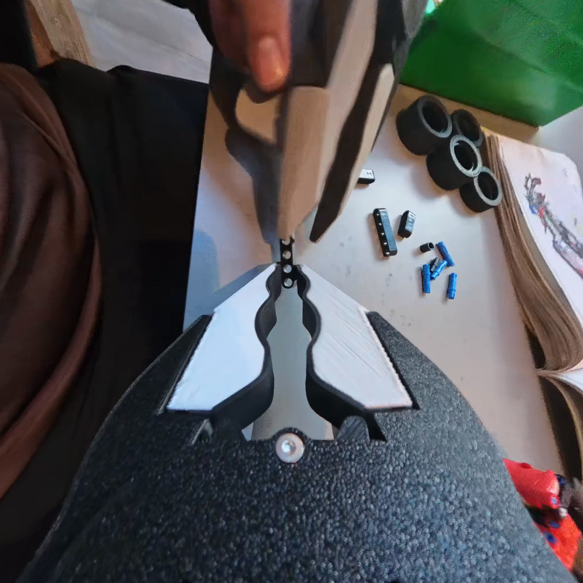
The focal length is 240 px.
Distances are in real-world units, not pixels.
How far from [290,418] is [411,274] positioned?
14.4cm

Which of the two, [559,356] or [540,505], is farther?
[559,356]

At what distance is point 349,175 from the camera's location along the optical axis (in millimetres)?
144

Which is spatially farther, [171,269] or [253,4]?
[171,269]

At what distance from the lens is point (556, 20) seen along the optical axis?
191 millimetres

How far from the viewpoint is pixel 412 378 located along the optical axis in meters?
0.071

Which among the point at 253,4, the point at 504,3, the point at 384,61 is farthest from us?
the point at 504,3

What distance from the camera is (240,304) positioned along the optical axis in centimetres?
10.1

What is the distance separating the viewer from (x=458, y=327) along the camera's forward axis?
20.7cm

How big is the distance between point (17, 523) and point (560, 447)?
1.394 ft

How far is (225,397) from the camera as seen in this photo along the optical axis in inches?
2.57

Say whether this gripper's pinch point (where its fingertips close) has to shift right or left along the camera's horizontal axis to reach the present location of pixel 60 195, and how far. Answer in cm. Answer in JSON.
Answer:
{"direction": "left", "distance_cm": 14.6}

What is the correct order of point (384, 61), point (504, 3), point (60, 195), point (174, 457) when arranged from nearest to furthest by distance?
point (174, 457), point (384, 61), point (60, 195), point (504, 3)

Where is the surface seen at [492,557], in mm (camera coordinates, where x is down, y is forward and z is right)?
(42, 38, 32)

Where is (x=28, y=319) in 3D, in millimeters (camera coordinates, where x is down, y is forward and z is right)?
(16, 136, -146)

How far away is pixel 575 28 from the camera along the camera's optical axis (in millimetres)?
199

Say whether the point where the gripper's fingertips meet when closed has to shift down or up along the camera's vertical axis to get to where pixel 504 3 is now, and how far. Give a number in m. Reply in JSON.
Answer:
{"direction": "up", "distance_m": 0.193}

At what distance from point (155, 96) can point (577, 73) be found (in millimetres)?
419

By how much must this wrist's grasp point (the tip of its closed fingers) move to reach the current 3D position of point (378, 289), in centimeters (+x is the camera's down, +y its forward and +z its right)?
(1.3, 3.2, 6.6)

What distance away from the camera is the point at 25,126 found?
0.145m

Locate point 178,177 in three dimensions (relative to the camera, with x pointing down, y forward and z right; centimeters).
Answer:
(-10.7, 22.9, -10.6)

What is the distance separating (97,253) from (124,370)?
3.63 inches

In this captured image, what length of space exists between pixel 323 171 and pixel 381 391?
9.5 cm

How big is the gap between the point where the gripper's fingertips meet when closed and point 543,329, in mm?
253

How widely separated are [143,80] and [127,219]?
0.496 feet

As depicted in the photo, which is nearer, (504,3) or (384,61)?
(384,61)

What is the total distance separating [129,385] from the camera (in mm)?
182
